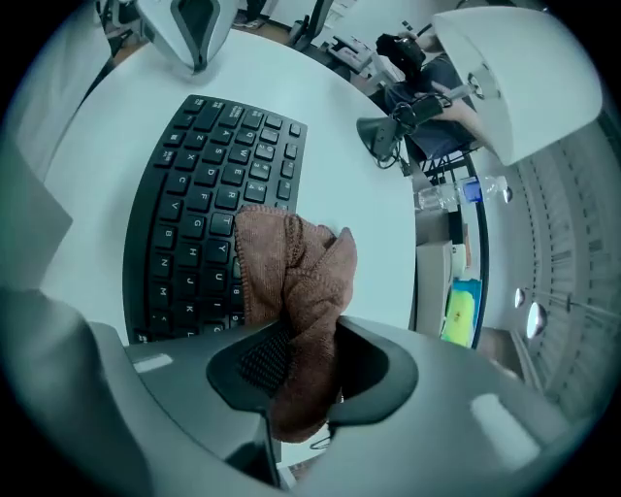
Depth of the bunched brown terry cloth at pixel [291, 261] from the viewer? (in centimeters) 10.8
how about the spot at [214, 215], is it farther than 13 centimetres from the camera nope
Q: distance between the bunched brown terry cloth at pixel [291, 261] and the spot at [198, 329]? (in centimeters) 8.4
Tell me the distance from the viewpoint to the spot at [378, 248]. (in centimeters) 20.9
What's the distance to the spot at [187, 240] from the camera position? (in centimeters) 8.0
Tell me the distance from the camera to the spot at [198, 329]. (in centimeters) 7.8
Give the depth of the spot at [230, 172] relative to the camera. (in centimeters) 9.4
